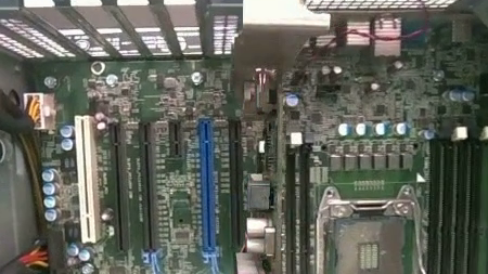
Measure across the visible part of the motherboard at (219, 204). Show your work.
Actual size: about 31.6 cm
Edges: (45, 201), (486, 211)
Size in the image = sqrt((486 - 45)^2 + (211 - 201)^2) = 441 px
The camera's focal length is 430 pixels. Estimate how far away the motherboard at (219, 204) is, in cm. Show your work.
Depth = focal length * actual size / size in the image = 430 * 31.6 / 441 = 30.8 cm
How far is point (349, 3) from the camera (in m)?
0.25
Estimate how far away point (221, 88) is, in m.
0.30
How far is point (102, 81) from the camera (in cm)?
29.3
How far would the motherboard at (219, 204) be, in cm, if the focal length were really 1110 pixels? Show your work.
Depth = focal length * actual size / size in the image = 1110 * 31.6 / 441 = 79.5 cm
